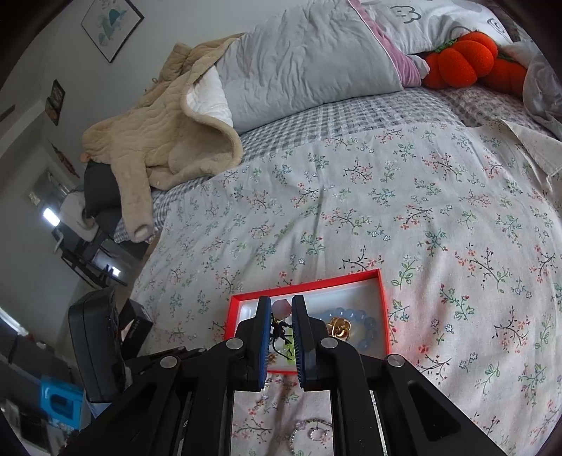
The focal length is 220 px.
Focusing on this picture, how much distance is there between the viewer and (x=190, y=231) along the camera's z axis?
0.55 meters

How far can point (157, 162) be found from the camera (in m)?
0.83

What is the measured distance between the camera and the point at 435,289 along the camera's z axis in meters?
0.20

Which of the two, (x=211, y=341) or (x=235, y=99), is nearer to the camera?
(x=211, y=341)

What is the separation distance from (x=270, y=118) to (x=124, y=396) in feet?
2.51

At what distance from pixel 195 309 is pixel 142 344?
199 millimetres

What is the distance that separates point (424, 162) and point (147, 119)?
112.0 centimetres

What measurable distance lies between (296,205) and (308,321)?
33.7 centimetres

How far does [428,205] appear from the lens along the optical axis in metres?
0.26

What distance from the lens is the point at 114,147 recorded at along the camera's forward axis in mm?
775

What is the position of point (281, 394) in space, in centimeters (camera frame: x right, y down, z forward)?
(0.0, 17.6, 21.4)

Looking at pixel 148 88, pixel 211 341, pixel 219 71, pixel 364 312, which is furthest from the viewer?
pixel 148 88

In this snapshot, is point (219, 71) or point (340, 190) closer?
point (340, 190)

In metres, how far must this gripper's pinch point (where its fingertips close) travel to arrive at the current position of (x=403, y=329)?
0.15

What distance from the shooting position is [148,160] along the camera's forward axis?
2.648ft

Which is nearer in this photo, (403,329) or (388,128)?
(403,329)

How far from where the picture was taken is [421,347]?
0.557 feet

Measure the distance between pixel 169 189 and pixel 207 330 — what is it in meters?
0.72

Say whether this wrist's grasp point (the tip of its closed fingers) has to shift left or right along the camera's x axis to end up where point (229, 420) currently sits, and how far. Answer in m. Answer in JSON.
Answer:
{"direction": "left", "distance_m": 0.017}

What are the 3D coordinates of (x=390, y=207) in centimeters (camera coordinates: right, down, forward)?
(16.1, -5.8, 29.2)

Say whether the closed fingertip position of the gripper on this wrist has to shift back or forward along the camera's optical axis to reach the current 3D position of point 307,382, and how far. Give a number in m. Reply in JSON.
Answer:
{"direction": "back", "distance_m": 0.064}

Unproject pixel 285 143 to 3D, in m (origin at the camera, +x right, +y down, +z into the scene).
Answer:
(0.009, -0.247, 0.476)

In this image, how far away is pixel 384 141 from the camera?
0.34 metres

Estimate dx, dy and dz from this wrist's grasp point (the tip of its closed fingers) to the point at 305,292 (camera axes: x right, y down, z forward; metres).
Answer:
(0.024, 0.013, 0.101)

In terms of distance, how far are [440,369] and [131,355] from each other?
0.57m

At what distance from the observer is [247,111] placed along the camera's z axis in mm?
619

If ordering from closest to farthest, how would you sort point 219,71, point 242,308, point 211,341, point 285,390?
point 285,390 < point 242,308 < point 211,341 < point 219,71
